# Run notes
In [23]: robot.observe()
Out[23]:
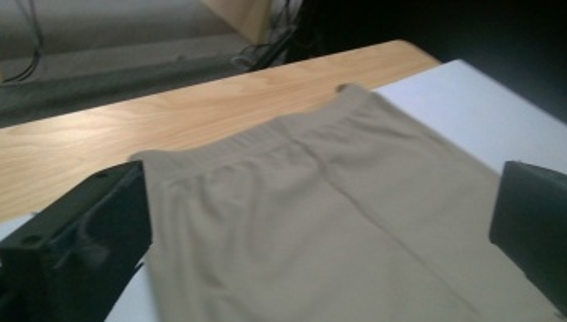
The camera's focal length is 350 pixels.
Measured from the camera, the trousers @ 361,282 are 23cm away.
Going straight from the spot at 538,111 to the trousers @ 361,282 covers 45cm.
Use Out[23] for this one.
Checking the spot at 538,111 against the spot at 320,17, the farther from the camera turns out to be the spot at 320,17.
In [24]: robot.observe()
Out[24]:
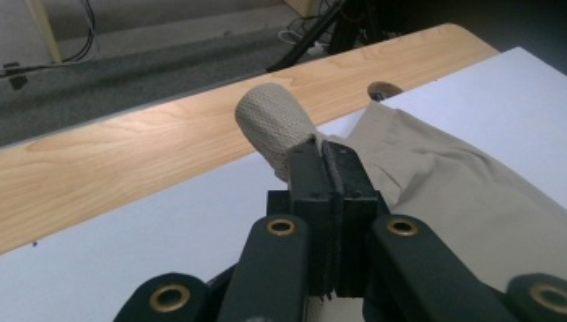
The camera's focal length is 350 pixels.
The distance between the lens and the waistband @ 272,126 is 13cm.
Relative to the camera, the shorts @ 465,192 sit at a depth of 30cm.
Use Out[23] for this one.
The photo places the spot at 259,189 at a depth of 26cm.
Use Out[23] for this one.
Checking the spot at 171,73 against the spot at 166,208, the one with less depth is the spot at 166,208.
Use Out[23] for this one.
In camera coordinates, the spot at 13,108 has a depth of 124cm.
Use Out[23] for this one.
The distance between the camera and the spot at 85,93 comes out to 138cm.
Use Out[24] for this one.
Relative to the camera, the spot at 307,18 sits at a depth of 191cm.
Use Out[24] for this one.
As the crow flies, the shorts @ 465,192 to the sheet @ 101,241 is 28cm.
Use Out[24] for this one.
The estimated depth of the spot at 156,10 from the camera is 175cm.
